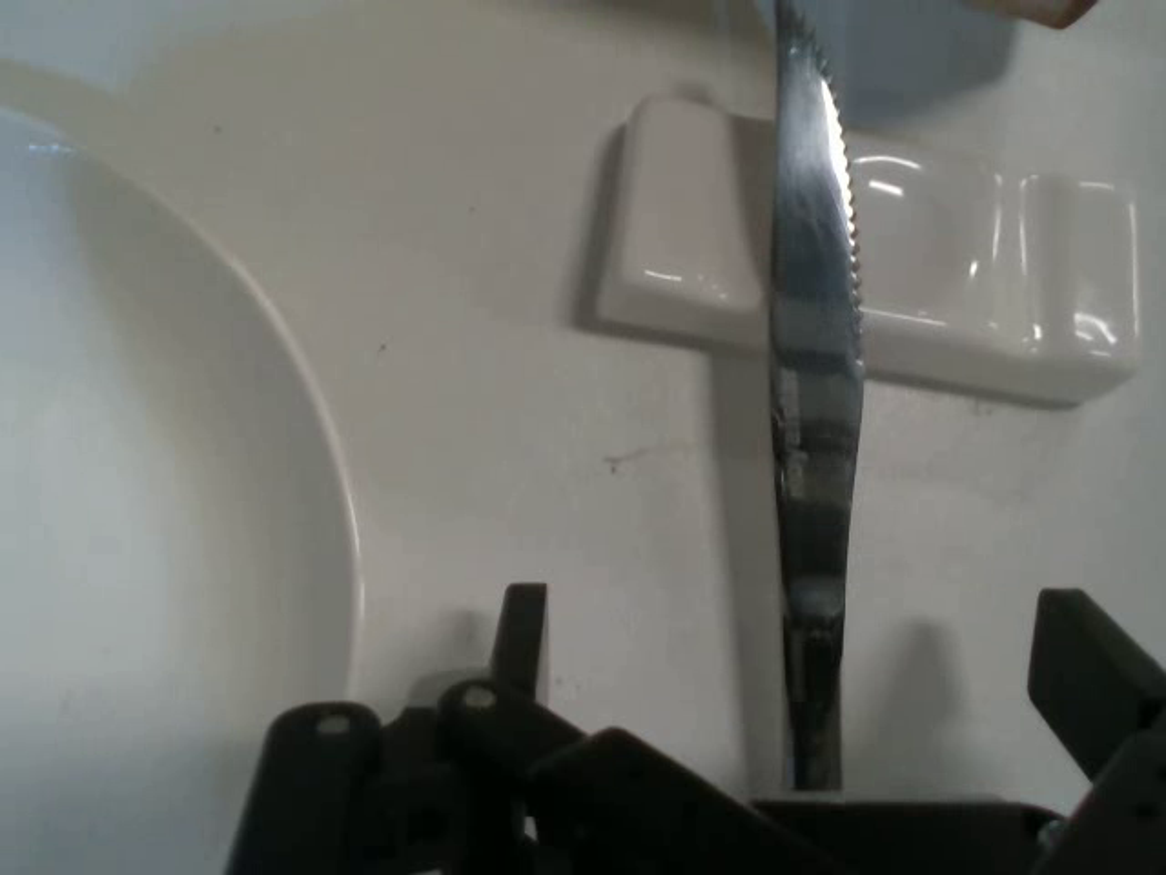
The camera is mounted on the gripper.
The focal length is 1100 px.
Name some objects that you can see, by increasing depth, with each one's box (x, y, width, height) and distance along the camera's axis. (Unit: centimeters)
- silver metal knife: [769, 0, 95, 789], 20.3 cm
- white plate: [0, 111, 359, 764], 20.3 cm

